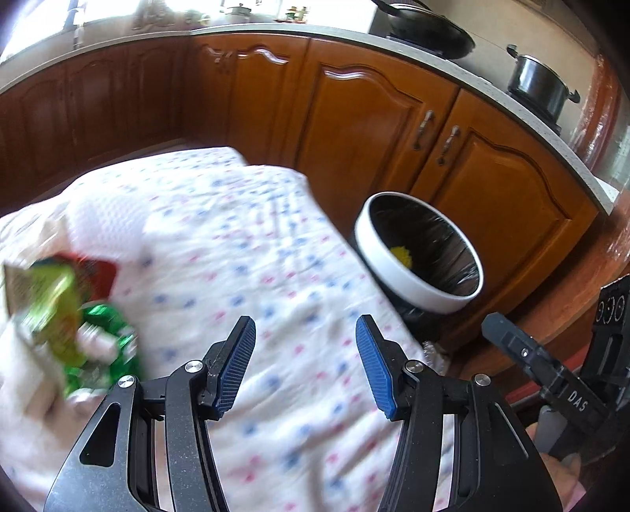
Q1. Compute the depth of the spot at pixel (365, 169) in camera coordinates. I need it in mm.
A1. 633mm

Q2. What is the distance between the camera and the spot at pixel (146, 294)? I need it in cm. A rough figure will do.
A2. 18cm

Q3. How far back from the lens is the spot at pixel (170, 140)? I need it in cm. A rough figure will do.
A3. 122cm

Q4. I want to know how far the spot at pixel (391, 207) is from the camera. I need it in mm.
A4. 361mm

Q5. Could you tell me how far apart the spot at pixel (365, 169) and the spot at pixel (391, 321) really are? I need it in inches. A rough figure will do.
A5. 21in

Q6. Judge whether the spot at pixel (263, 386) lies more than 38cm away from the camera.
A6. Nope

